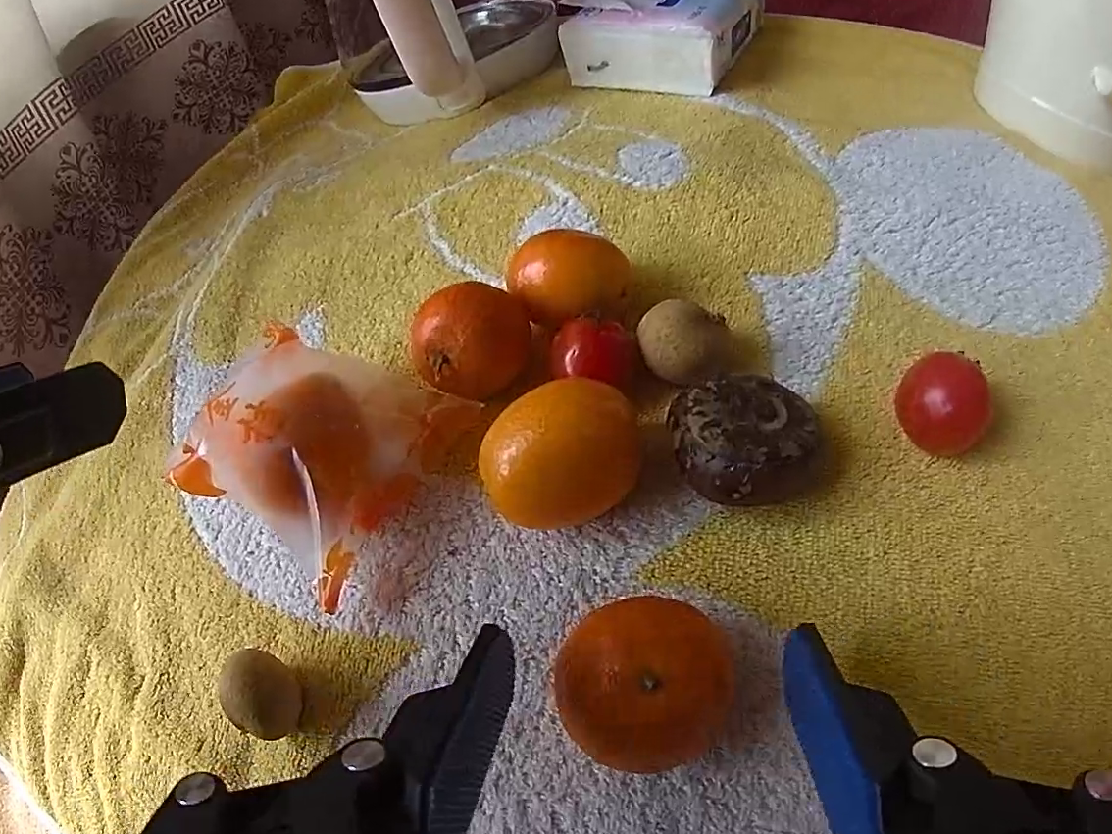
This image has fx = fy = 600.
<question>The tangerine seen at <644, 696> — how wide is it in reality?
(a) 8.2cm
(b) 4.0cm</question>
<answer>b</answer>
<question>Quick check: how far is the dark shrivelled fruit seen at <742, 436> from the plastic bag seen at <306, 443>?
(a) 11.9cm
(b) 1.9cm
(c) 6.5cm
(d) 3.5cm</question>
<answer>a</answer>
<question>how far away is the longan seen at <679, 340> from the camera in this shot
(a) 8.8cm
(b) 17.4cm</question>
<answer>b</answer>
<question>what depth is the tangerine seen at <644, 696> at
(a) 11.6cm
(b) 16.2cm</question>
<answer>a</answer>
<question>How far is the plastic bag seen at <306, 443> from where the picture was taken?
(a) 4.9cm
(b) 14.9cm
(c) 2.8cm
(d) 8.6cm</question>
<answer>b</answer>
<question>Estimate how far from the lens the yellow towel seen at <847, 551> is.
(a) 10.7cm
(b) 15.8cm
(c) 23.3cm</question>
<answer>b</answer>
